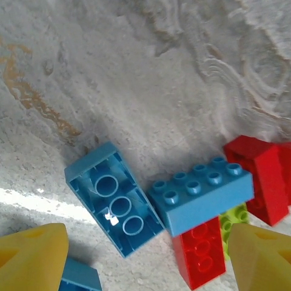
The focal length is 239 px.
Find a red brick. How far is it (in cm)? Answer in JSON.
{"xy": [202, 260], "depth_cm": 17.3}
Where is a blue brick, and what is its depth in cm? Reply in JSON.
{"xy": [202, 194], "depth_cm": 14.5}
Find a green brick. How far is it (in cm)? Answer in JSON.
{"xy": [236, 218], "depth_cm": 19.1}
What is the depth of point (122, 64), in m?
0.138
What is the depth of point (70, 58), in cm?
12.8
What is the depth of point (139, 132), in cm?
15.3
